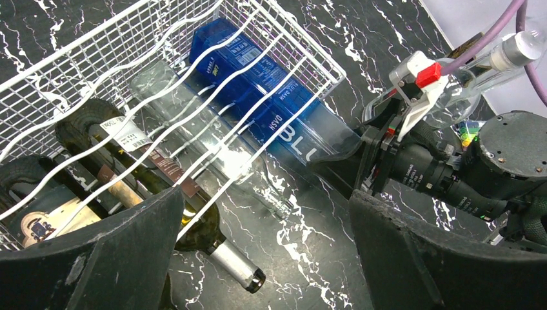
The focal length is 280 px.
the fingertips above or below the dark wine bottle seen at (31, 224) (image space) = above
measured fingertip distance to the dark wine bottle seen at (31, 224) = 10.0 inches
